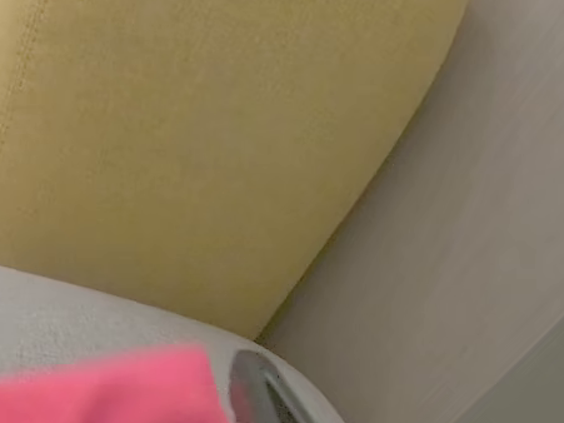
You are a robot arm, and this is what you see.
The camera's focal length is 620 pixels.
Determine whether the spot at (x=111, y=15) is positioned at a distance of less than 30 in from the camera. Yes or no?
Yes.

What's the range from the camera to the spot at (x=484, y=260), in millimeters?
453 mm.

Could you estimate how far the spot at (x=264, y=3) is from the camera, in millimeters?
412 mm.

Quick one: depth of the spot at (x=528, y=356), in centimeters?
41.3 cm.

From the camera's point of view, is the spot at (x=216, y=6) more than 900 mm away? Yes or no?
No.

